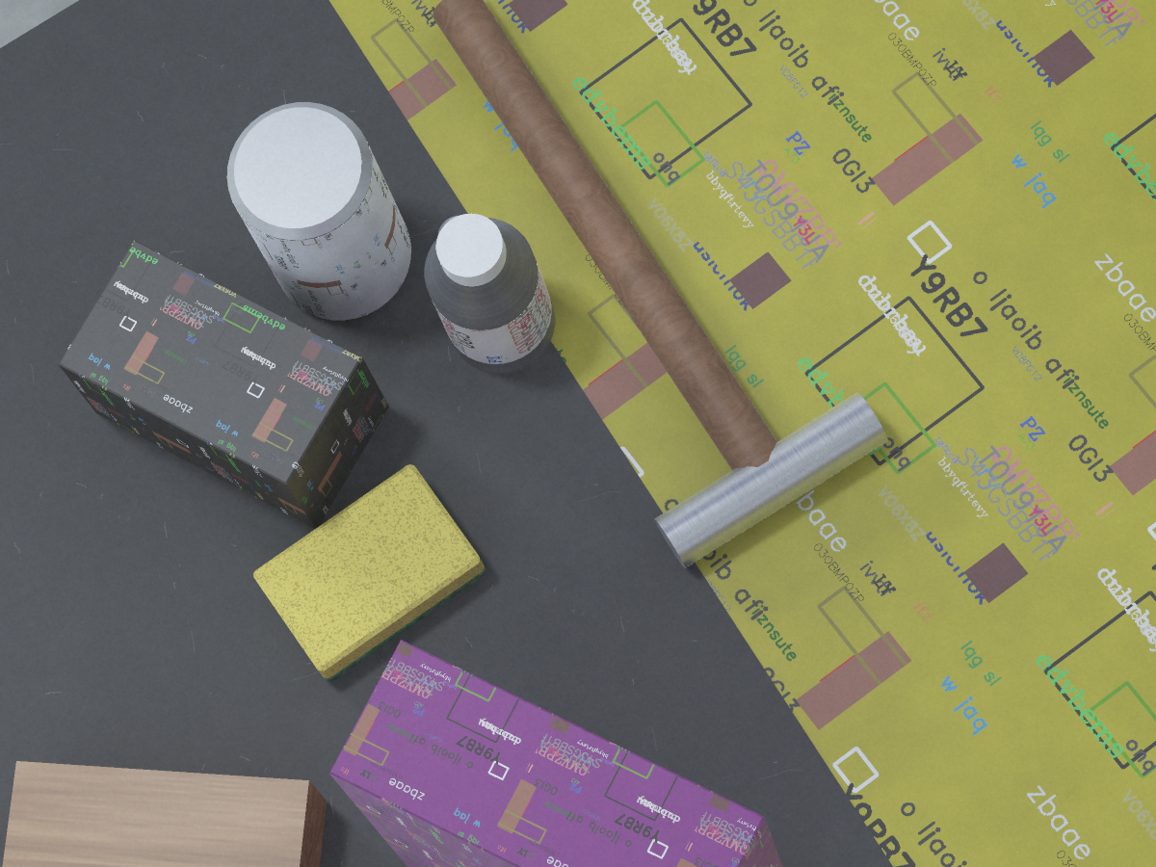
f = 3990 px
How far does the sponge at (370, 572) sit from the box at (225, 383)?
0.1 meters
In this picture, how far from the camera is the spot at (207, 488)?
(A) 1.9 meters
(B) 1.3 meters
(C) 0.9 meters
A
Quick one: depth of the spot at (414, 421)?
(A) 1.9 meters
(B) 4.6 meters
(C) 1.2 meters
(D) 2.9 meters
A
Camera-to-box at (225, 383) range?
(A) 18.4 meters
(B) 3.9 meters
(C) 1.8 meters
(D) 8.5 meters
C
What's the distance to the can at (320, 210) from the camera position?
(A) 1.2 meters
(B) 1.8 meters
B
